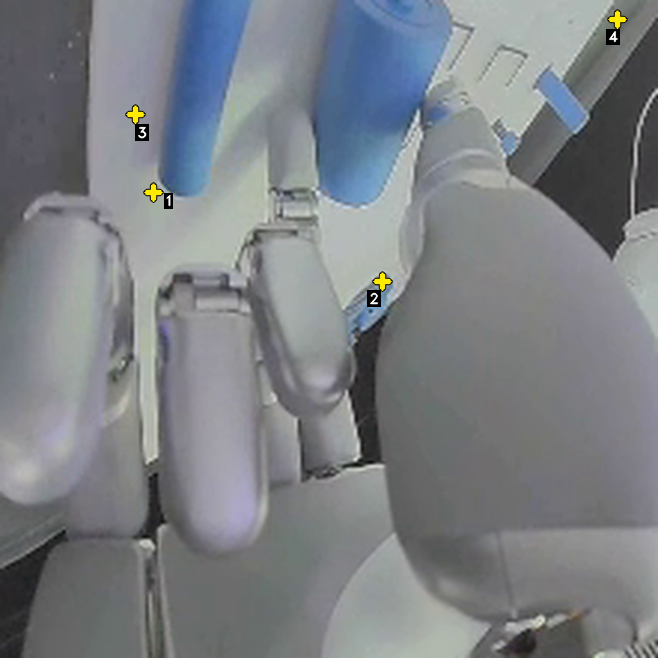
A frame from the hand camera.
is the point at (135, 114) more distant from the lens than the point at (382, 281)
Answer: no
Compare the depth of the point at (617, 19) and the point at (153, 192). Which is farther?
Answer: the point at (617, 19)
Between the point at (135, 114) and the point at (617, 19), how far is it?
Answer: around 18.3 inches
